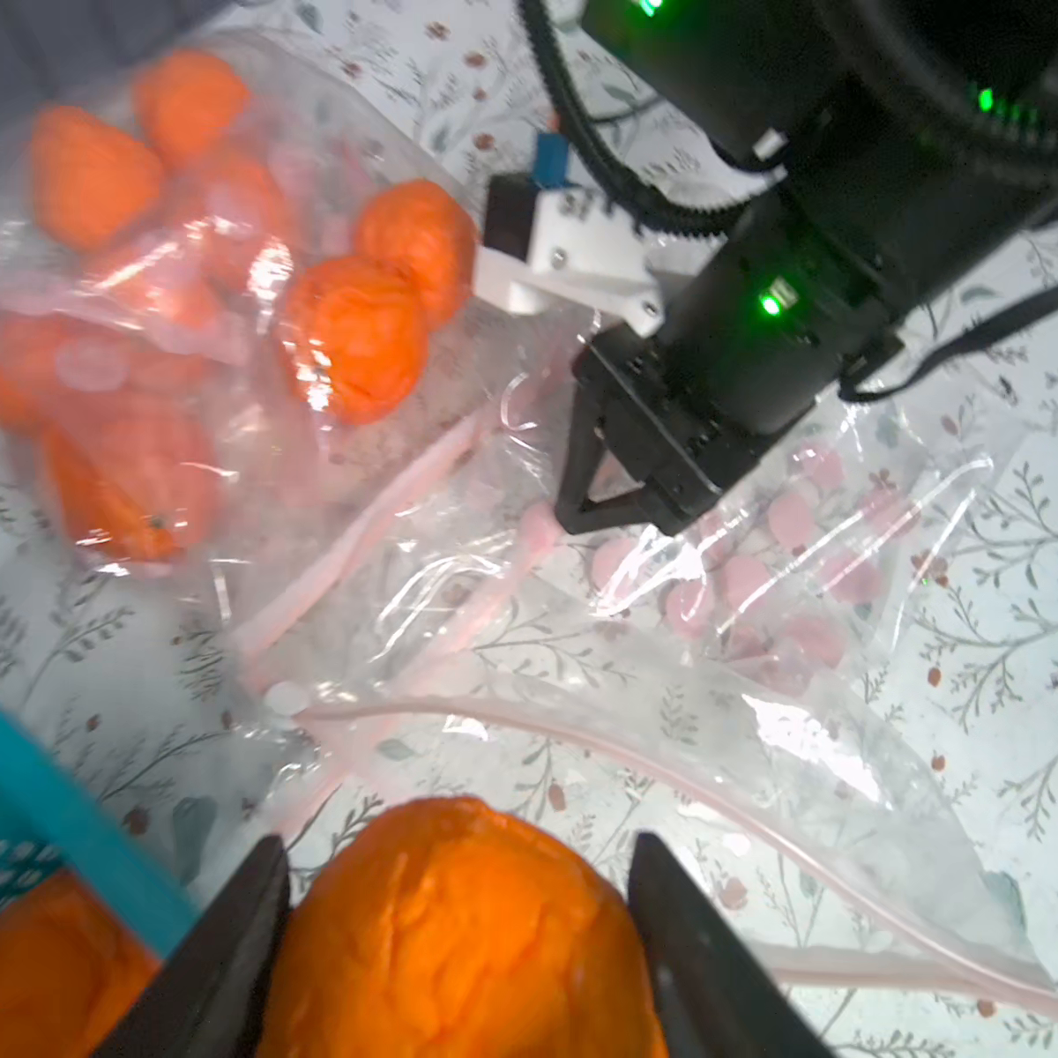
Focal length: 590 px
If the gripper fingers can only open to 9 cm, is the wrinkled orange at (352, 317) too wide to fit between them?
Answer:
no
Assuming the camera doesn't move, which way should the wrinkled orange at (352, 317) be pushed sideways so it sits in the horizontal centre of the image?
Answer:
right
